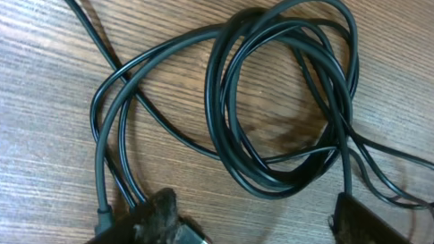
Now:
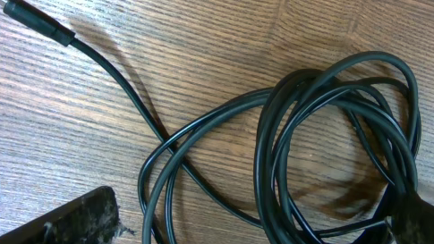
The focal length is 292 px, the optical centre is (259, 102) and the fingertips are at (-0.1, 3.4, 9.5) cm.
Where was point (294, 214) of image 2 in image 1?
[242, 139]
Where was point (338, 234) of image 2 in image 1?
[282, 160]
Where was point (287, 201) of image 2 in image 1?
[236, 126]
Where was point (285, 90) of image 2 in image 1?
[234, 22]
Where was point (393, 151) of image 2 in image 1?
[333, 90]
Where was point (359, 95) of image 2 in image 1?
[304, 34]
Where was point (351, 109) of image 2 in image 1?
[296, 47]
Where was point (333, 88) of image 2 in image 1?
[279, 22]
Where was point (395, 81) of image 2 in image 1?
[338, 25]
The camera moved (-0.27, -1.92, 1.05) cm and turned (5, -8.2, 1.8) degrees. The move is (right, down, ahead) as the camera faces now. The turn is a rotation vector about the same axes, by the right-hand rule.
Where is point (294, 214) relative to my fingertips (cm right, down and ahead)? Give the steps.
Same point in image 1: (242, 139)
Lens distortion: small
Corrected for the turn = (242, 139) rotated by (-5, 8.2, -1.8) degrees = (286, 165)
Parallax in y = 165 - 214 = -49 px
Pixels from centre = 165 - 102 = 63 px
Depth = (focal length * move down - pixels from centre * move ahead) / parallax = (292 * (-1.92) - 63 * 1.05) / (-49) = (-560.64 - 66.15) / (-49) = -626.79 / (-49) = 12.8 cm
Right of the camera = (x - centre x) * depth / focal length = (294 - 259) * 12.8 / 292 = 1.5 cm
Down from the camera = (y - centre y) * depth / focal length = (214 - 102) * 12.8 / 292 = 4.9 cm
From the fingertips = (right, down, depth) - fingertips = (1.5, 4.9, 12.8) - (-0.1, 3.4, 9.5) = (1.6, 1.5, 3.3) cm
If I closed now, would that point be between the fingertips? no
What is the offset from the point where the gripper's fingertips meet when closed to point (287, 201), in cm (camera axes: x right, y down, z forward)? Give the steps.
Same point in image 1: (236, 126)
Lens distortion: small
Corrected for the turn = (236, 126) rotated by (-5, 8.2, -1.8) degrees = (279, 152)
Parallax in y = 152 - 201 = -49 px
Pixels from centre = 152 - 102 = 50 px
Depth = (focal length * move down - pixels from centre * move ahead) / parallax = (292 * (-1.92) - 50 * 1.05) / (-49) = (-560.64 - 52.5) / (-49) = -613.14 / (-49) = 12.5 cm
Right of the camera = (x - centre x) * depth / focal length = (287 - 259) * 12.5 / 292 = 1.2 cm
Down from the camera = (y - centre y) * depth / focal length = (201 - 102) * 12.5 / 292 = 4.2 cm
From the fingertips = (right, down, depth) - fingertips = (1.2, 4.2, 12.5) - (-0.1, 3.4, 9.5) = (1.3, 0.8, 3.0) cm
If I closed now, would that point be between the fingertips? no
